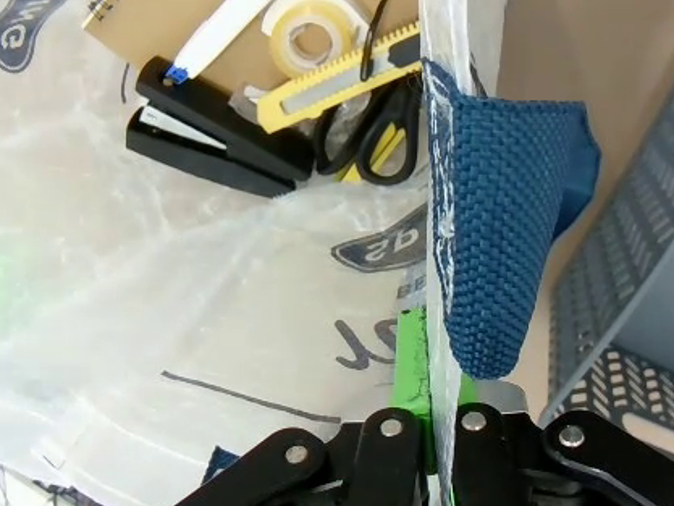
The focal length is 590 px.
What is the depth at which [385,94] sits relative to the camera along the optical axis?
314mm

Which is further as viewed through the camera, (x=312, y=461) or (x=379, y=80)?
(x=379, y=80)

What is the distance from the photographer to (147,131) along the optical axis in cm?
34.1

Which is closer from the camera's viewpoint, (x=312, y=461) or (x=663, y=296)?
(x=312, y=461)

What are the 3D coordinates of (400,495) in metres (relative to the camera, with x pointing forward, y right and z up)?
(0.091, 0.010, -0.040)

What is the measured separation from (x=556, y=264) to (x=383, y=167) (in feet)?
0.442

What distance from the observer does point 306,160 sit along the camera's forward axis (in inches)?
13.61

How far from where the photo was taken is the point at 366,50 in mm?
293

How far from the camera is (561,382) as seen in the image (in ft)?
0.908

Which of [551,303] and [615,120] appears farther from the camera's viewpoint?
[551,303]

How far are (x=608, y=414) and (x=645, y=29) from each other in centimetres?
23.3

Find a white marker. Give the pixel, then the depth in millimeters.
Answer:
(240, 8), 295 millimeters

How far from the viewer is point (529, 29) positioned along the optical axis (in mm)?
309

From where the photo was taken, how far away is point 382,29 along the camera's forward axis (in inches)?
12.15

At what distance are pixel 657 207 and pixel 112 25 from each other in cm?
33.2

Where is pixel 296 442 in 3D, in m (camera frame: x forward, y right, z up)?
(0.108, -0.008, -0.036)

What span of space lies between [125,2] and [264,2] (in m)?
0.099

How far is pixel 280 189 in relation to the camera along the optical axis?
1.142 feet
